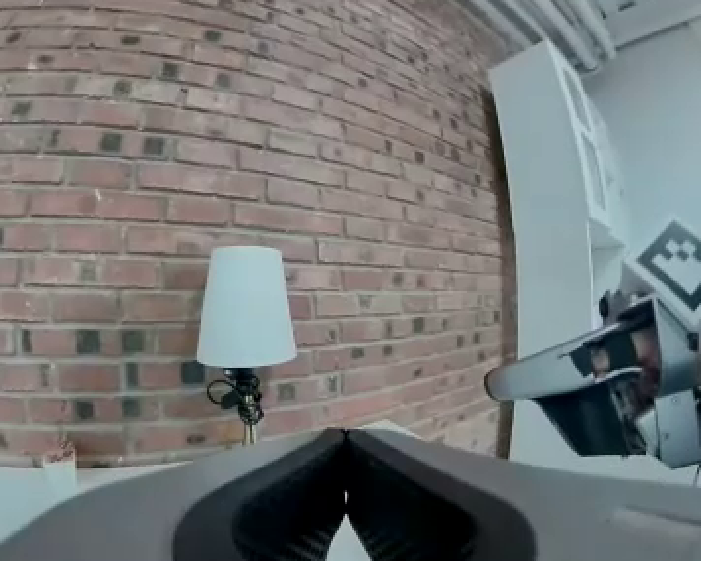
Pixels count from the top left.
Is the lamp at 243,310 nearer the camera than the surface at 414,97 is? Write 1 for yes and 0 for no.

1

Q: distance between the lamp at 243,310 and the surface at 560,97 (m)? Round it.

1.12 m

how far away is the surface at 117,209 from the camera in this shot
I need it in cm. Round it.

43 cm

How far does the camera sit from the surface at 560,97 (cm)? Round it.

77 cm

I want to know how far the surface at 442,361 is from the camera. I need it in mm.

813 mm

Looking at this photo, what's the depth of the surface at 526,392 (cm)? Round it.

18 cm

